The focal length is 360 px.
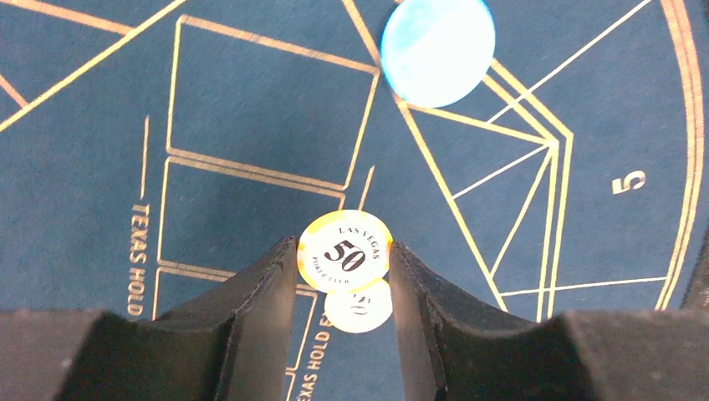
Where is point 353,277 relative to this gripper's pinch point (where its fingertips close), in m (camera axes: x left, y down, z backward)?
(-0.005, 0.013, -0.001)

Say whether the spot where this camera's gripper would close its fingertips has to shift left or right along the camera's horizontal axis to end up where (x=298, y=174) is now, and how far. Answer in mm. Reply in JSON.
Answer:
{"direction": "left", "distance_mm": 23}

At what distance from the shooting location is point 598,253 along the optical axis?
214 millimetres

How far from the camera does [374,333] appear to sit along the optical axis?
0.224 meters

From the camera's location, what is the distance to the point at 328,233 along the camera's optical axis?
139 mm

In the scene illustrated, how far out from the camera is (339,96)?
169mm

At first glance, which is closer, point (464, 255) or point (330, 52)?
point (330, 52)

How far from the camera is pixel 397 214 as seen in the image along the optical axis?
7.64 inches

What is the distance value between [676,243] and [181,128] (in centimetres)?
28.7

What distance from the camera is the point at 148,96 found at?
0.532ft

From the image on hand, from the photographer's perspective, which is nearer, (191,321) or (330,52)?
(191,321)

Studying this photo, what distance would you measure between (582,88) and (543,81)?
0.068ft

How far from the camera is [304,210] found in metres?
0.189

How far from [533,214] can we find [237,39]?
17.5 cm

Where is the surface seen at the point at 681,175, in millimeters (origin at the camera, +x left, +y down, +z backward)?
(-185, -16, -198)

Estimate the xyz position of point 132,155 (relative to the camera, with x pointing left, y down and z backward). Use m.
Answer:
(0.103, -0.023, -0.171)

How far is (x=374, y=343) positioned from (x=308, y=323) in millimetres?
45

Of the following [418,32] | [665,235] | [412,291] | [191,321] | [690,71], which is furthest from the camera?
[665,235]

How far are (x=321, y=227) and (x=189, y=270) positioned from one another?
10.1 centimetres

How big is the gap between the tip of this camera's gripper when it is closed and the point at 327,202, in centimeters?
4.4

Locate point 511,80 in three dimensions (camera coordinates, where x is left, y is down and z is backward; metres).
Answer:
(-0.078, -0.059, -0.172)

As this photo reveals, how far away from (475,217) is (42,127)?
0.217 metres

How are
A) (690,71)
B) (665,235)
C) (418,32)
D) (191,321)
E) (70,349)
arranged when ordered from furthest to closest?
1. (665,235)
2. (690,71)
3. (418,32)
4. (191,321)
5. (70,349)

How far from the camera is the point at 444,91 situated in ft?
0.547

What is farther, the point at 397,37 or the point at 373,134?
the point at 373,134

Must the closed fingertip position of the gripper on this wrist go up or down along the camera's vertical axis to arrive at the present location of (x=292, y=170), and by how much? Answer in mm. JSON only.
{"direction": "up", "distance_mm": 34}

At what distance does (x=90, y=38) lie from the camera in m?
0.152
